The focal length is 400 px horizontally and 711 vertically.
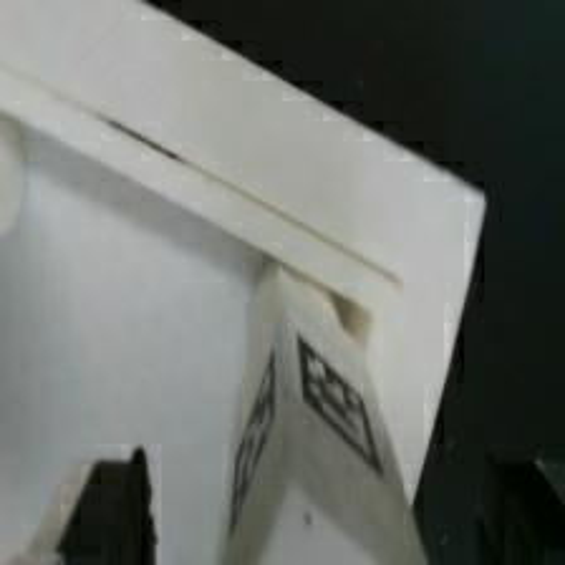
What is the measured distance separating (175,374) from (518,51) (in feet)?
0.469

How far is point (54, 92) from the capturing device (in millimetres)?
111

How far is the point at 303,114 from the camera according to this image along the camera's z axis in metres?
0.116

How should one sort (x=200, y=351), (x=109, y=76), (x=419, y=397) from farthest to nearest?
(x=200, y=351)
(x=419, y=397)
(x=109, y=76)

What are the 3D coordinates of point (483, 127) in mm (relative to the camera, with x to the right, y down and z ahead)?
(72, -31, 147)

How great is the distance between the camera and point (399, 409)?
5.22 inches

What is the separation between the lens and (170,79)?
0.113 metres

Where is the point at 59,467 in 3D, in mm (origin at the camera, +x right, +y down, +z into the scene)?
(-90, 42, 159)

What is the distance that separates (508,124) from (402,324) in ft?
0.205

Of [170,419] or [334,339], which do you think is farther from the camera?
[170,419]

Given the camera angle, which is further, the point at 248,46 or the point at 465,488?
the point at 465,488

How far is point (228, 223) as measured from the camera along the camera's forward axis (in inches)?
4.73

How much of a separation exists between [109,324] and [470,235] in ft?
0.419

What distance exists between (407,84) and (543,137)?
2.09 inches

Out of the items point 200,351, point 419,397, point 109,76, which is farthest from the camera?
point 200,351

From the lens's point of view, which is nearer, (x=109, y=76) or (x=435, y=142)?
(x=109, y=76)

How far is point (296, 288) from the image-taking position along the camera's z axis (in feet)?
0.410

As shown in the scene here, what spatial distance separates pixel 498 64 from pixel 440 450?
8.7 centimetres

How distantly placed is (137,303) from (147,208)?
21 millimetres

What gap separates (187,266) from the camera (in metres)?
0.148

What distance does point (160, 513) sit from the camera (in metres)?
0.164

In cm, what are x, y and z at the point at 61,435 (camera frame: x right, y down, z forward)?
(-8.8, 3.5, 15.6)

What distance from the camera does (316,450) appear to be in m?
0.073
